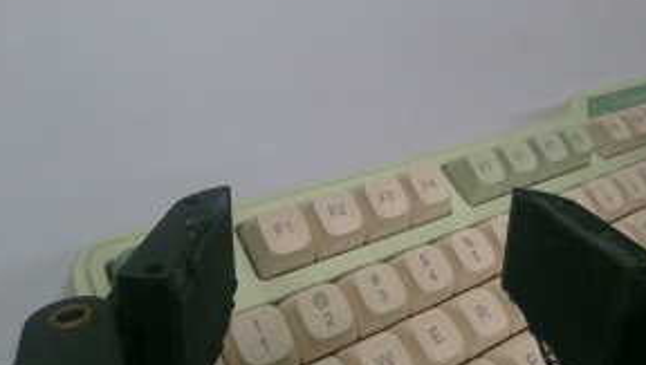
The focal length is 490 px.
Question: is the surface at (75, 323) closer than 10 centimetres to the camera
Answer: Yes.

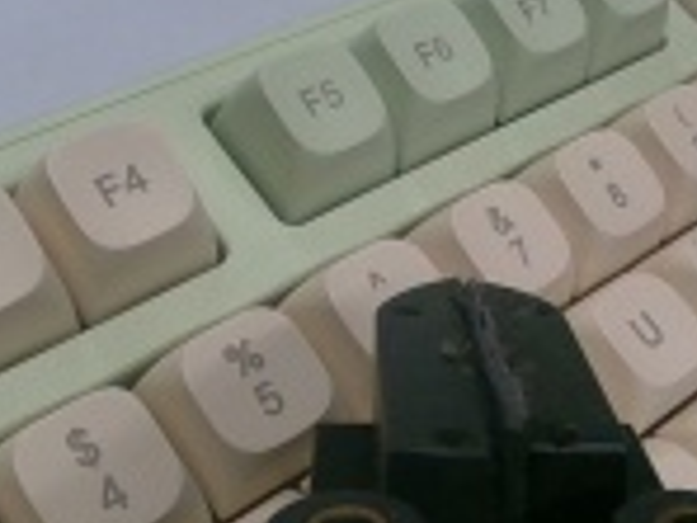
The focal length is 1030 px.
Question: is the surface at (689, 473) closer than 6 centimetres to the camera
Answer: No.

